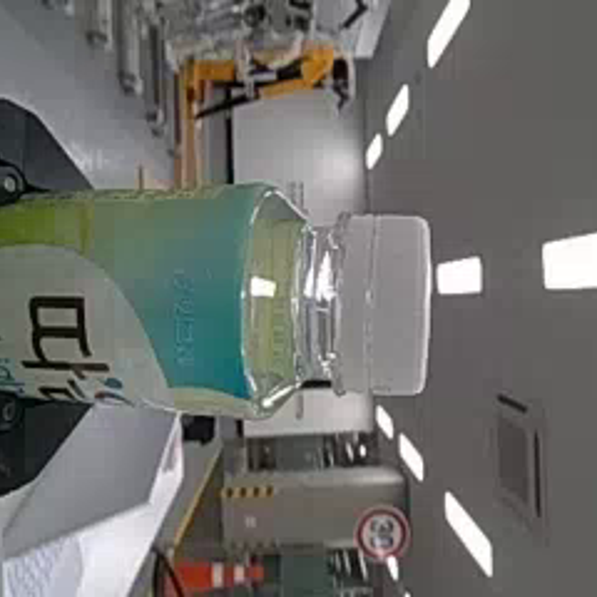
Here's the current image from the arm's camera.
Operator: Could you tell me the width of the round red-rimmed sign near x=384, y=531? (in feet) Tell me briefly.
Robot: Maybe 1.5 feet.
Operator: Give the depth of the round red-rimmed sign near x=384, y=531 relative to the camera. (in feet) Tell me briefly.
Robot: Roughly 14.7 feet from the viewpoint.
